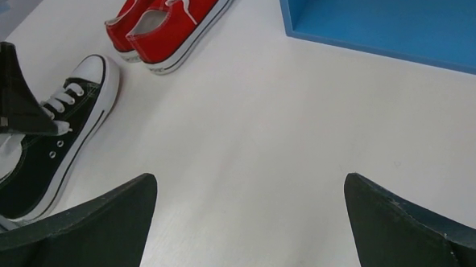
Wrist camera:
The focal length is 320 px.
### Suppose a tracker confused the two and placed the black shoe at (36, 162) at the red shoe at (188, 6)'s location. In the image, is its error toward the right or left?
right

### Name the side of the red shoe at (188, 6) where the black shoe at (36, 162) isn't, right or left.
right

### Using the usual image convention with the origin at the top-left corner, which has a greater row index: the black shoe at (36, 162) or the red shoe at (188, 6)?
the black shoe

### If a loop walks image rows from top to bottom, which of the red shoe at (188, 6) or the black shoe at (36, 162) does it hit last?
the black shoe

